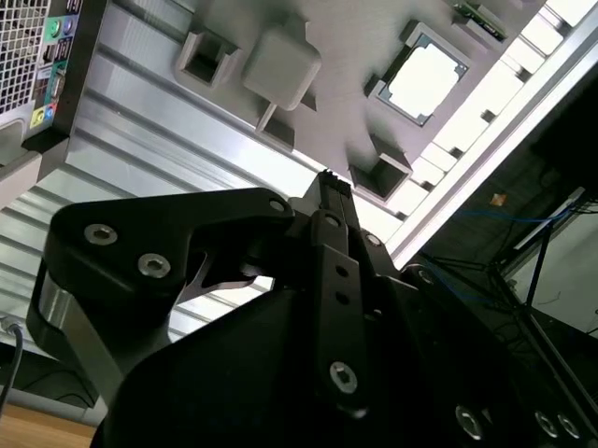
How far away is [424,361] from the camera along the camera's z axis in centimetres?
7.7

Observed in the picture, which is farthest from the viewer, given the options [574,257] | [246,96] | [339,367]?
[574,257]

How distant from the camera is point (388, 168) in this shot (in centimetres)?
32.6

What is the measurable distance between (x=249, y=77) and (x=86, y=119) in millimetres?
228

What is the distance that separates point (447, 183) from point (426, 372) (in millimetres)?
310

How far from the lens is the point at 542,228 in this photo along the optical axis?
1.092 m

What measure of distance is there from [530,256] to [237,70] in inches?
52.24

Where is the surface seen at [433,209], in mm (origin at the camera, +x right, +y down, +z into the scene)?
(135, -13, 370)

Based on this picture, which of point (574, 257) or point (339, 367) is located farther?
point (574, 257)

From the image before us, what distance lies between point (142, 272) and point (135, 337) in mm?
13

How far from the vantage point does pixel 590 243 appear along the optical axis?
1247 mm

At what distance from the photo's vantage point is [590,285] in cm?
135.0

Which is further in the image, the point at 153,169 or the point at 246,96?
the point at 153,169

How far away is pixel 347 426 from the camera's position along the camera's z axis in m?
0.062

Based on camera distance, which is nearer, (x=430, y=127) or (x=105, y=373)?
(x=105, y=373)

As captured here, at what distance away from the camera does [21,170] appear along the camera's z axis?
10.28 inches

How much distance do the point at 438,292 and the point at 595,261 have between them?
5.086 ft

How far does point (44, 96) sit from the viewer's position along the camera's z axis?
0.892 ft

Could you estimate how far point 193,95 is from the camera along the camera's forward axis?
12.25 inches

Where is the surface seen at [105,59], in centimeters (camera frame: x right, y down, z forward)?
(-15.5, -13.2, 29.5)

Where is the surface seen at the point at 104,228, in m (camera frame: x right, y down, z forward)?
(-0.042, 0.001, 0.079)

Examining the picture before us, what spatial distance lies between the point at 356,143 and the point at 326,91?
0.171ft

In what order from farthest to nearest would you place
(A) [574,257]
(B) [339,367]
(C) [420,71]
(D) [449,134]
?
(A) [574,257] → (D) [449,134] → (C) [420,71] → (B) [339,367]
